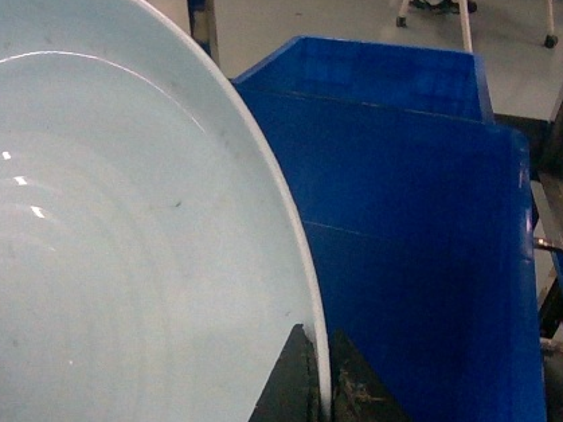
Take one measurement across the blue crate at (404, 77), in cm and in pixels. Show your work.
Physical size ≈ 33.3 cm
Endpoints: (264, 60), (486, 88)
Size in the image = √((486 - 264)² + (88 - 60)²) = 224 px
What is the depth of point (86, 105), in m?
0.127
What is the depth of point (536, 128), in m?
0.907
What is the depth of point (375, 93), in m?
0.987
